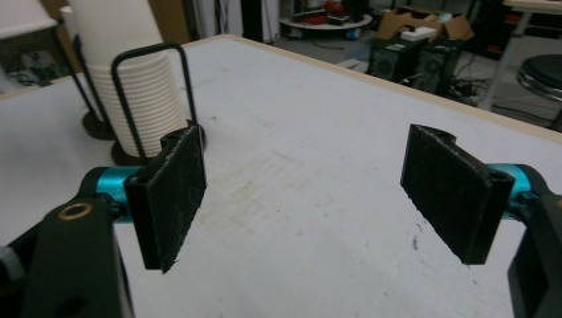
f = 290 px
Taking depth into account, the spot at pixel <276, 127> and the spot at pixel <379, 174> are 146 millimeters apart.
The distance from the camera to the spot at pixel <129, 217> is 79 millimeters.
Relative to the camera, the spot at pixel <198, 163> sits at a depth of 104 millimeters.
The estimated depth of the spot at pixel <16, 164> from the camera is 329 millimeters.
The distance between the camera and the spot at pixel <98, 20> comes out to 236 millimeters.
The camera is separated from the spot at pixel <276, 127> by 382 millimeters.
